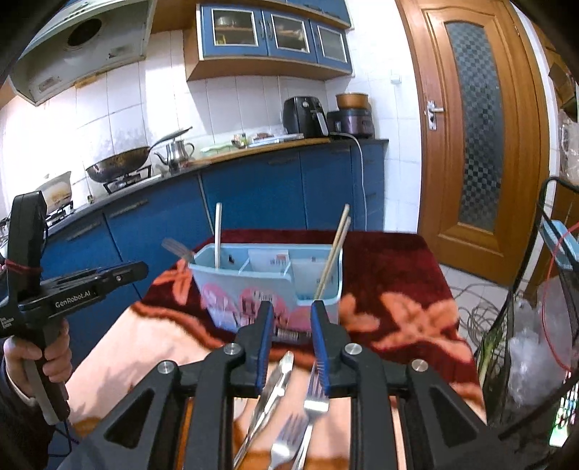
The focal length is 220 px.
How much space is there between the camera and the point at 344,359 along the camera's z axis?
7.5 centimetres

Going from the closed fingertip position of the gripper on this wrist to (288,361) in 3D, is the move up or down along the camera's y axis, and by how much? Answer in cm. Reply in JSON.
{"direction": "down", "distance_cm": 9.3}

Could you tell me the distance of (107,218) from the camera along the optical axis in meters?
0.558

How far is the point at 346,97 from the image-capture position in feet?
3.790

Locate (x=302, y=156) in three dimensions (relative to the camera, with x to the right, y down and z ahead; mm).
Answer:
(58, -442, 965)

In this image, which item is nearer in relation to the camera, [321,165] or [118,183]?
[118,183]

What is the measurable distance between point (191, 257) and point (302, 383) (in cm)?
20.8

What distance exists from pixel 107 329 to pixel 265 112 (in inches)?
58.78

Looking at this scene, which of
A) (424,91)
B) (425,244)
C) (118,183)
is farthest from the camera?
(424,91)

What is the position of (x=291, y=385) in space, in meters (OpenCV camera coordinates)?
(0.001, 0.149, 0.215)

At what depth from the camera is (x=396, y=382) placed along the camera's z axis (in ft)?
0.207

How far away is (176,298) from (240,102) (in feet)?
4.163

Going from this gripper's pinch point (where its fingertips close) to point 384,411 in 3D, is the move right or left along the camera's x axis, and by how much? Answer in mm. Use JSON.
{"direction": "right", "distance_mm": 26}

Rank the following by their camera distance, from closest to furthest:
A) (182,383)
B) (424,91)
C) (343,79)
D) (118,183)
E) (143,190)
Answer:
(182,383), (143,190), (118,183), (424,91), (343,79)

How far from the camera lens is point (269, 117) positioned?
4.209ft

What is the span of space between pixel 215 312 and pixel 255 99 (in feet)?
4.571

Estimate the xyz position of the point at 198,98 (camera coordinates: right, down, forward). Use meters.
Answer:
(-0.529, -0.886, 0.981)

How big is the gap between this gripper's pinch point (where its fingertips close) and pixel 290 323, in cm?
13.6

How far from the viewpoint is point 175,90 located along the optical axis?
88.1 centimetres

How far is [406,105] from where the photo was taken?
1048 millimetres

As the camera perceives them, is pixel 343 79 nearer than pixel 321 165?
No

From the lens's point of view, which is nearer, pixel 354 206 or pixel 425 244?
pixel 425 244

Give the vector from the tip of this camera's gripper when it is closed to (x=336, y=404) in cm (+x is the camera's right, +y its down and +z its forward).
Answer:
(4.7, 12.3, 5.7)

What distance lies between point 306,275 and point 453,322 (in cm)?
23.5

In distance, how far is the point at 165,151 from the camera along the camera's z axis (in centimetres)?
97.1

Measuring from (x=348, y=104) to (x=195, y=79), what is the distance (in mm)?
964

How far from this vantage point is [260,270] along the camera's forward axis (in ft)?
0.995
